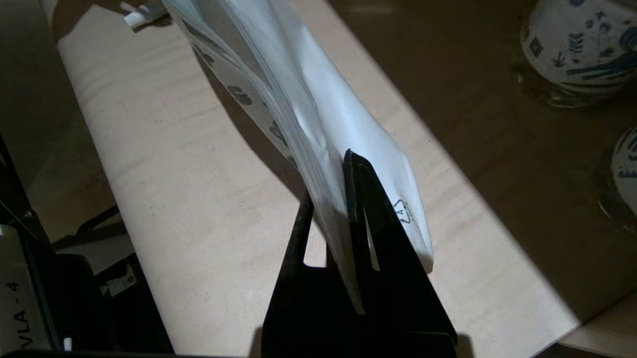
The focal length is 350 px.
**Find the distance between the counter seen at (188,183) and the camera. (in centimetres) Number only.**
22.9

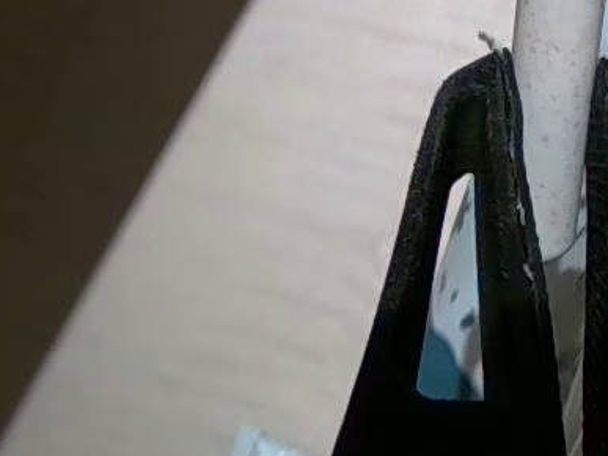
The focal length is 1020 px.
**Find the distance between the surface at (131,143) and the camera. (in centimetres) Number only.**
34.4

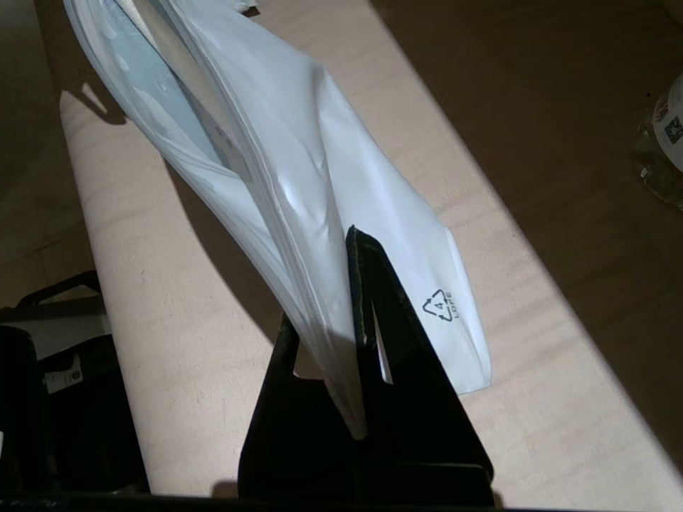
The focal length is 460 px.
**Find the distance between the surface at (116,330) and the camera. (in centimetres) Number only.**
22.2

